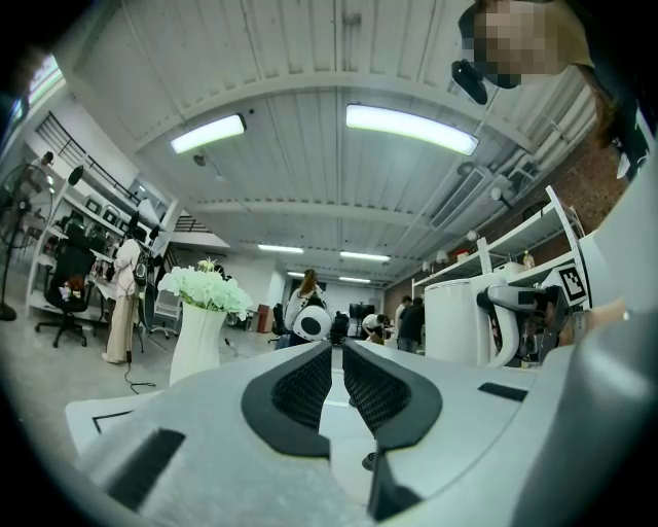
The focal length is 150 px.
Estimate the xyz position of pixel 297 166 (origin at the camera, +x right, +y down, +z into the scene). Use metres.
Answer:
(-0.513, -1.382, 1.962)

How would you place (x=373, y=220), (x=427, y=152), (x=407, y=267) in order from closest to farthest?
(x=427, y=152) < (x=373, y=220) < (x=407, y=267)

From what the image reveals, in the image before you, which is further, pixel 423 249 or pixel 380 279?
pixel 380 279

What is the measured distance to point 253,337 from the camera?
3.646m

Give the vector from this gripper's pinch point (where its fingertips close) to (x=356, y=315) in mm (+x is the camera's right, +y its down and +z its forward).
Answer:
(650, 1473, 4312)

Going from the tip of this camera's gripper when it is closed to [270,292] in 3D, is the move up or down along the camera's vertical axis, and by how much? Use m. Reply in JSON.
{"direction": "down", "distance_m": 0.836}

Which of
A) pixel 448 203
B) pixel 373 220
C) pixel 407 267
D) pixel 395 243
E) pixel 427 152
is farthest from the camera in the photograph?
pixel 407 267

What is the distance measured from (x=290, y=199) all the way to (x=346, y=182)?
1.092 meters

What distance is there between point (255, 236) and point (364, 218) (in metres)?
3.099

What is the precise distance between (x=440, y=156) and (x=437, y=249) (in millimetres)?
2653

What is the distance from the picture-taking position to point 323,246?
425.2 cm

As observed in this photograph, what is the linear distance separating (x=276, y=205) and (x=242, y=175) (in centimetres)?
80.2

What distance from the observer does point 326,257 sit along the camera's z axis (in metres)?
4.584

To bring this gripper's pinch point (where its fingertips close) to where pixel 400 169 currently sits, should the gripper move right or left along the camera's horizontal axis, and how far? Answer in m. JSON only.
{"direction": "right", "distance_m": 0.876}

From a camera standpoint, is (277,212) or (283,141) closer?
(283,141)

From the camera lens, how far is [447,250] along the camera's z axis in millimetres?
3086

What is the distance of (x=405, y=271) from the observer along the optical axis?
14.213ft

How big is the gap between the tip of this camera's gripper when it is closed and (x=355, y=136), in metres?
2.043

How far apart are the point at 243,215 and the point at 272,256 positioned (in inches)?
68.67

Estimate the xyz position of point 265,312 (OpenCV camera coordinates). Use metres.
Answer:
(-2.083, 1.493, 4.420)

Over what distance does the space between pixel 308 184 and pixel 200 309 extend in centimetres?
248.7

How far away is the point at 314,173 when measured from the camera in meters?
2.067

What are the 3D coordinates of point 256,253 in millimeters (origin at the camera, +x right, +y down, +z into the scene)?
(-2471, -319, 4659)

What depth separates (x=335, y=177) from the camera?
2107 millimetres

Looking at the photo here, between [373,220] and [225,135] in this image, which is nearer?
[225,135]

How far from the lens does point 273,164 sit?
6.341 ft

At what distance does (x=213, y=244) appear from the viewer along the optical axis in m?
4.342
